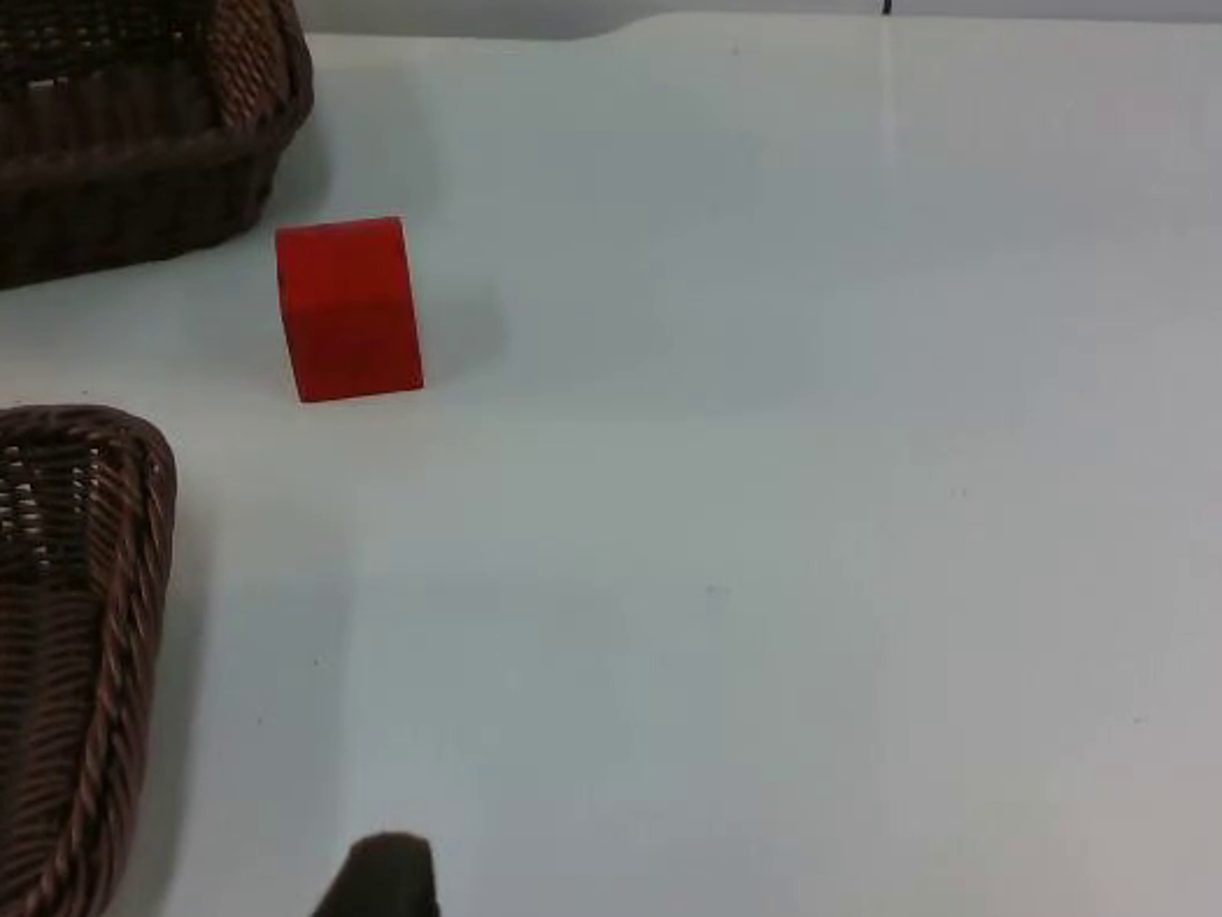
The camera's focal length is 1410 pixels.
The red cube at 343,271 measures 4.9 centimeters across.
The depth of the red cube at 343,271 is 53.4 centimeters.
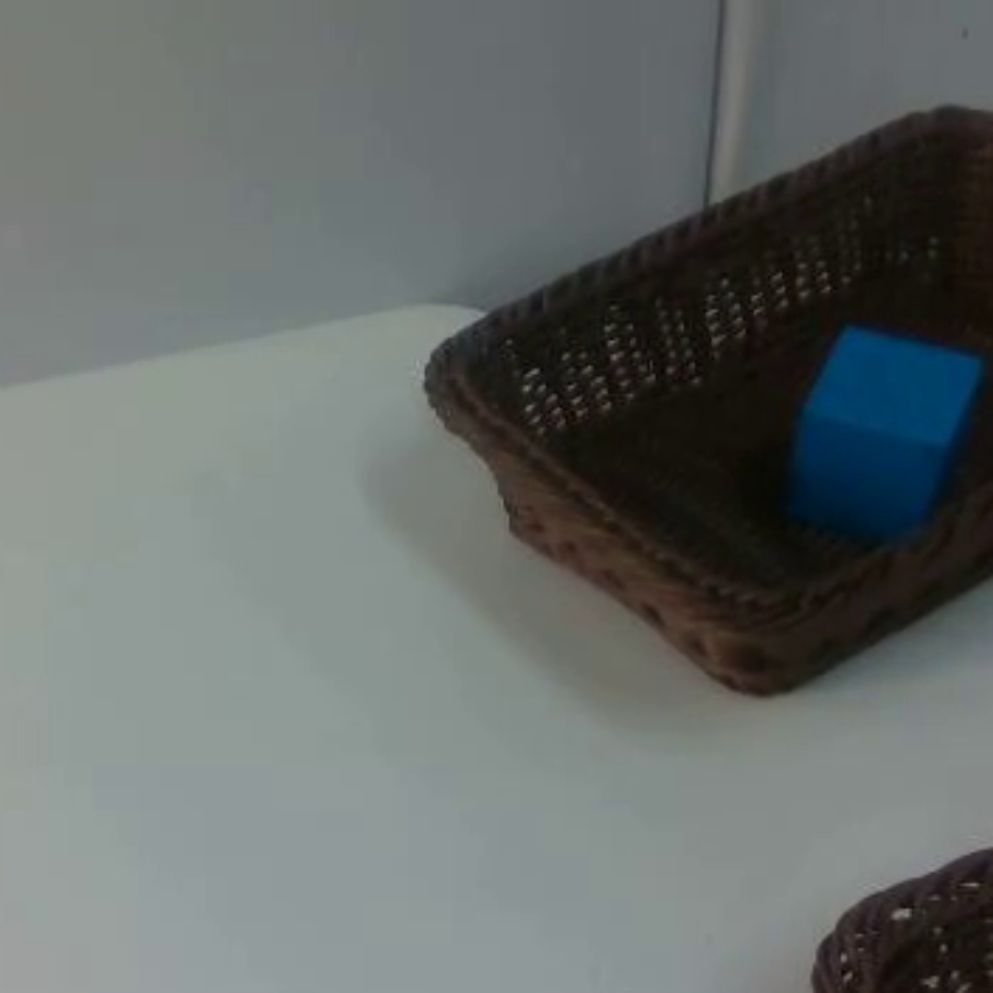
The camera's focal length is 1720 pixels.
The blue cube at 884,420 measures 5.2 centimeters across.
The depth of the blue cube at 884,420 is 58.5 centimeters.
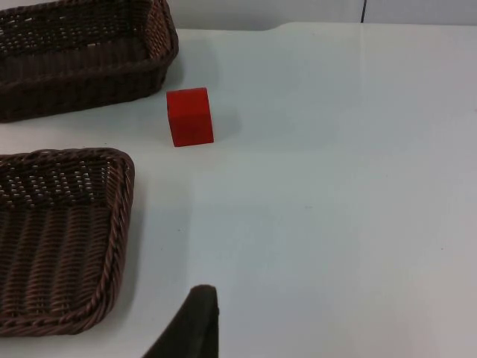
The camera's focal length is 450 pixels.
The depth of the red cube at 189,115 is 52.3 centimeters.
